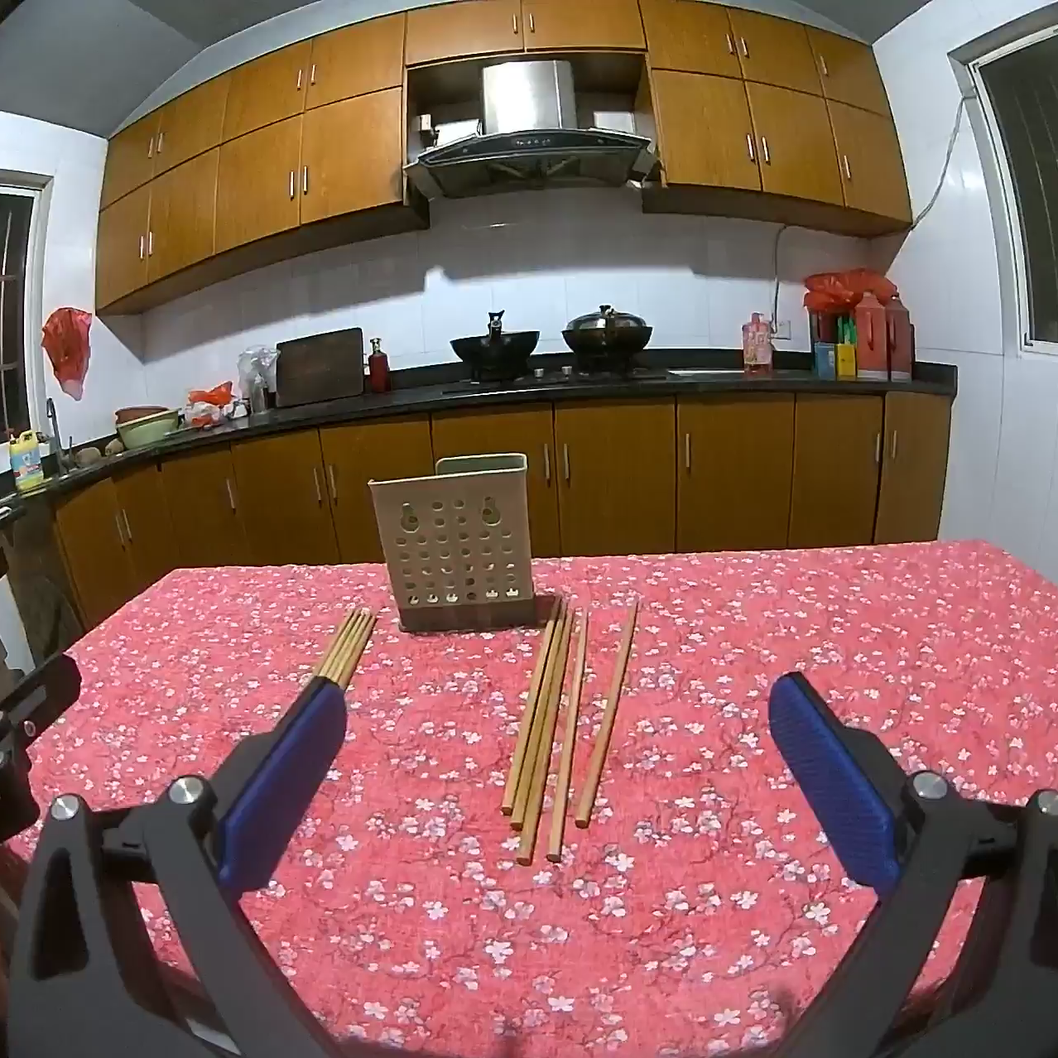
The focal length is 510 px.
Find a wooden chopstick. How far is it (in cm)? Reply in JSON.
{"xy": [624, 648], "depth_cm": 40.6}
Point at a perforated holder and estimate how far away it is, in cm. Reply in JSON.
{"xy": [454, 532], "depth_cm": 42.3}
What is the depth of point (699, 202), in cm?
162.3
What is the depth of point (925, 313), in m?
1.552
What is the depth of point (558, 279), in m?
1.881
